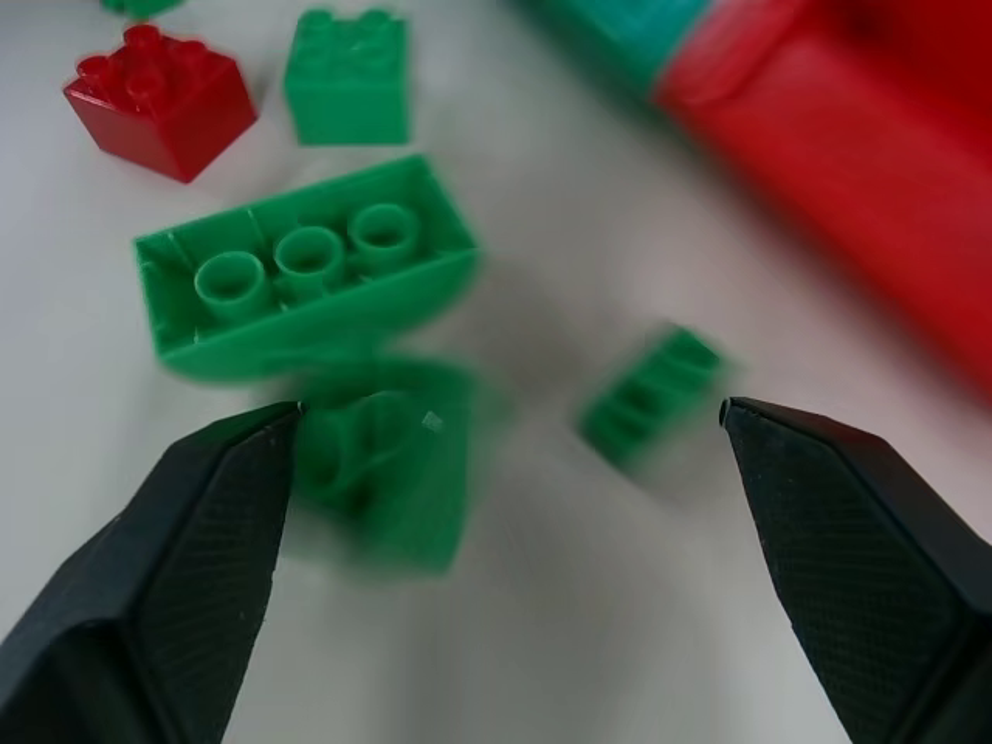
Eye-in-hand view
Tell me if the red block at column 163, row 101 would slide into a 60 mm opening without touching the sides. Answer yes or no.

Yes

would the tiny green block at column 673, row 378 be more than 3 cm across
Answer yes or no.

No

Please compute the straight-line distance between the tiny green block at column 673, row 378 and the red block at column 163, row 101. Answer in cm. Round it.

approx 13 cm

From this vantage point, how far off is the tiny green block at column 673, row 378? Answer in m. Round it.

Close to 0.13 m.

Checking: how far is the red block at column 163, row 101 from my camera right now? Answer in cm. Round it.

Approximately 15 cm.

